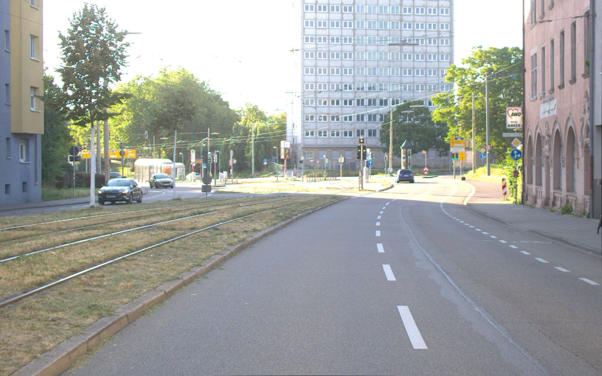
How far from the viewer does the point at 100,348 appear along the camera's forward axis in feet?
29.5

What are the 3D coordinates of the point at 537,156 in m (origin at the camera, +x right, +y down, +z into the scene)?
(12.15, -1.41, 54.74)

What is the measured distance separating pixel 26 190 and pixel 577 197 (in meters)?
29.7

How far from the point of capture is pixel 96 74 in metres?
41.2

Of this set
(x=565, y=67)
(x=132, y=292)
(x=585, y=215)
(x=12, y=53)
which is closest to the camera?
(x=132, y=292)

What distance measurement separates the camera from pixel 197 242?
69.0 feet

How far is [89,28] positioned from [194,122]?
14.9 m

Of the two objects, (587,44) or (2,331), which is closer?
(2,331)

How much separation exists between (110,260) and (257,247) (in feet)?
20.3

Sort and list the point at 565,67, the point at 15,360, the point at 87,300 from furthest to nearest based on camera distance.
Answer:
the point at 565,67 > the point at 87,300 > the point at 15,360

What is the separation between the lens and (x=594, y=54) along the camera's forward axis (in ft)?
121

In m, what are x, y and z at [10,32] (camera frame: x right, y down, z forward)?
(-14.72, -7.73, 54.91)

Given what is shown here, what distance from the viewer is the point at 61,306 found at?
35.4 ft

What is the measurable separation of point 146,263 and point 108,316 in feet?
19.0

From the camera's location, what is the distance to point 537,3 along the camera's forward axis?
177 ft

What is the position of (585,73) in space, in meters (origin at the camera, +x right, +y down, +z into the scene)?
(10.62, -4.09, 39.83)

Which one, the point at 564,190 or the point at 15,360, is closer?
the point at 15,360

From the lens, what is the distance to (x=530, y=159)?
55688 mm

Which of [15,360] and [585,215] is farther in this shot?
[585,215]

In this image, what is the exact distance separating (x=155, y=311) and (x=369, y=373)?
12.5 ft

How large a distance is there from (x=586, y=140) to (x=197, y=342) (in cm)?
3115

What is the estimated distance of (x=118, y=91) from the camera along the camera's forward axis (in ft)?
136

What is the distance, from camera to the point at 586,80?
38638 mm
